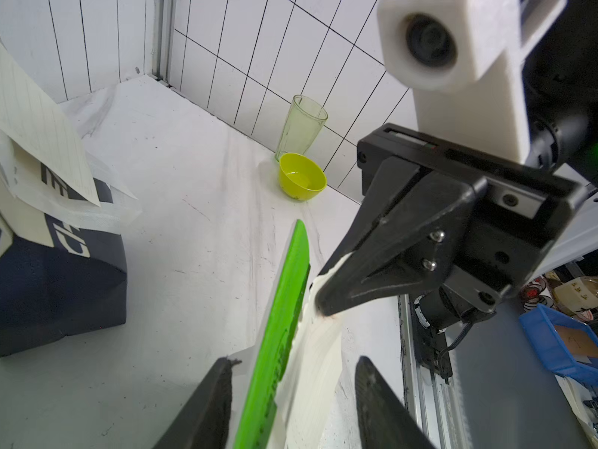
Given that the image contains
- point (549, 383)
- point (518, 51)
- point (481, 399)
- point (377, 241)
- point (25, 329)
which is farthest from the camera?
point (549, 383)

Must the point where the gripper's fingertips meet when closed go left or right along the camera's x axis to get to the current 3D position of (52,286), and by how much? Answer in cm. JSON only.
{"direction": "left", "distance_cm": 17.0}

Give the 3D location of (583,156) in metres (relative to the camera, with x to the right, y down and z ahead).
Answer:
(0.182, -0.041, 0.170)

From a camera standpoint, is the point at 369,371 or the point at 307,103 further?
the point at 307,103

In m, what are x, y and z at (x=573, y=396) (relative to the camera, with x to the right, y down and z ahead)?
(0.594, 0.351, 0.569)

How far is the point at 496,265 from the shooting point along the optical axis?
0.129 m

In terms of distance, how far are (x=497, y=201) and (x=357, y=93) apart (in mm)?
539

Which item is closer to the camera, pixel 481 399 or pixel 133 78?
pixel 481 399

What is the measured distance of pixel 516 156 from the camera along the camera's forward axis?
4.49 inches

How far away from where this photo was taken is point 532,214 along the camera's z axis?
0.358 feet

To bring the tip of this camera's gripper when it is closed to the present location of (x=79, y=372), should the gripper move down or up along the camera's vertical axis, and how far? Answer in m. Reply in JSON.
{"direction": "down", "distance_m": 0.081}

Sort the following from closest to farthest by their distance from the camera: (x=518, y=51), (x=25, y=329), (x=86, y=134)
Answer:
(x=518, y=51)
(x=25, y=329)
(x=86, y=134)

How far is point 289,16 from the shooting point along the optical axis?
0.527 m

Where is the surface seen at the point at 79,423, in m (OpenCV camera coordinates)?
(-0.193, 0.163, 0.212)

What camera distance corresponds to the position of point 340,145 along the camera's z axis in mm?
663

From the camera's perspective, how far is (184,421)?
0.211ft

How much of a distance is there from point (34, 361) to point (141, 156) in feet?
1.002

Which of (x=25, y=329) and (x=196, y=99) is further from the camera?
(x=196, y=99)

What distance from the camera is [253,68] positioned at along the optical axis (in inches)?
23.60

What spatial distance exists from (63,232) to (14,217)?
31mm

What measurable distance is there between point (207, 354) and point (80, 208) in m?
0.201

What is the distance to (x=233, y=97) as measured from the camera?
2.135 ft

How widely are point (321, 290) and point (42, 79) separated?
559mm

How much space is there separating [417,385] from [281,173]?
415mm

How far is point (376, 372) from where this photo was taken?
8.5cm

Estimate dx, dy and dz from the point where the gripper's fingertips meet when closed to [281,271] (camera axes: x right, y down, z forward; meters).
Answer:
(-0.002, -0.034, 0.001)

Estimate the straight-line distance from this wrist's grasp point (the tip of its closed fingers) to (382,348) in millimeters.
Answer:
375
